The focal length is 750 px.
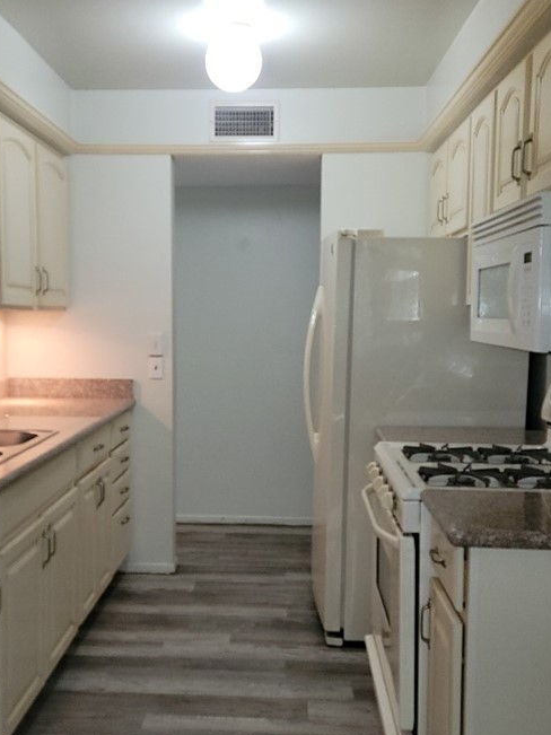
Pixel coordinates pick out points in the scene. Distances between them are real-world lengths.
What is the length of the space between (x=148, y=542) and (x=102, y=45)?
2.45 metres

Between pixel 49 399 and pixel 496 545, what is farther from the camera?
pixel 49 399

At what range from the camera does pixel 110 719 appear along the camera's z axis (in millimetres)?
2508

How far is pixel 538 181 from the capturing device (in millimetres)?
2274

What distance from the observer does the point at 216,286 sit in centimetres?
491

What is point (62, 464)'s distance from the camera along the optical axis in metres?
2.67

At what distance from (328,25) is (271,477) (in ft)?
9.32

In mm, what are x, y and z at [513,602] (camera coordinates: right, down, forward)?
(502, 499, 1611)

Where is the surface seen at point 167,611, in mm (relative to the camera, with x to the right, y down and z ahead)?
(-507, 1145, 3479)

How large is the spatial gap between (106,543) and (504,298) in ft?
6.62

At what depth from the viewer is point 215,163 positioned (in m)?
4.13

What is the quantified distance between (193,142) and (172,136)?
0.12 m

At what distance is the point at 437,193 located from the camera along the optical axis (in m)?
3.68

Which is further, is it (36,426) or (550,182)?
(36,426)

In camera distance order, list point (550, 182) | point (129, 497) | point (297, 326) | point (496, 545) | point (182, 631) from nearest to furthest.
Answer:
point (496, 545) → point (550, 182) → point (182, 631) → point (129, 497) → point (297, 326)

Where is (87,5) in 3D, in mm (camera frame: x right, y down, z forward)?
(-700, -1343, 2799)

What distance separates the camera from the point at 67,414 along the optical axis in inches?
131

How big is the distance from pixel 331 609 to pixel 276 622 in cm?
35

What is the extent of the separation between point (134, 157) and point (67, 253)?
61 cm

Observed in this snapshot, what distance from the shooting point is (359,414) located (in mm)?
3121

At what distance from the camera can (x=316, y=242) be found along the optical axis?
16.0ft

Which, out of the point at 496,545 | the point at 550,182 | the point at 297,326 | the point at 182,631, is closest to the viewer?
the point at 496,545
